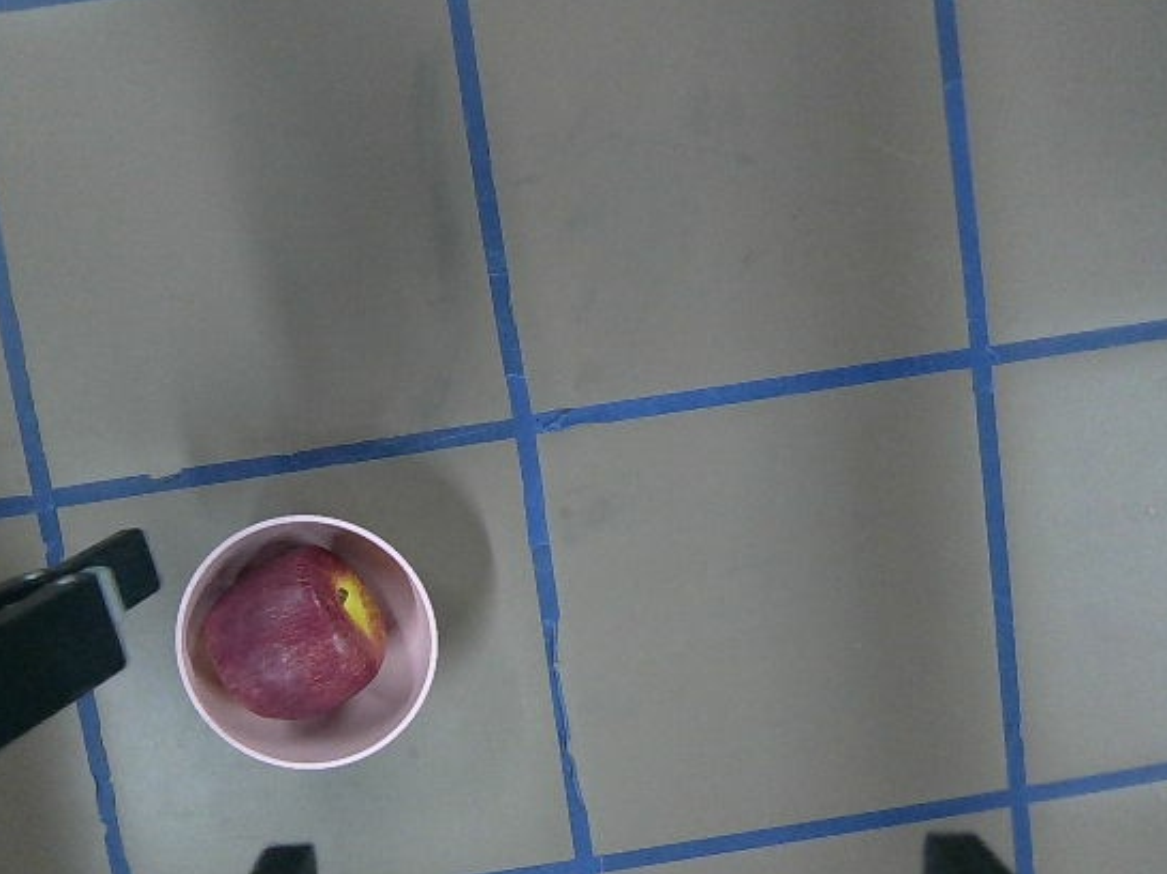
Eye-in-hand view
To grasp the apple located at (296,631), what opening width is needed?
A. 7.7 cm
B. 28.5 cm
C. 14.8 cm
A

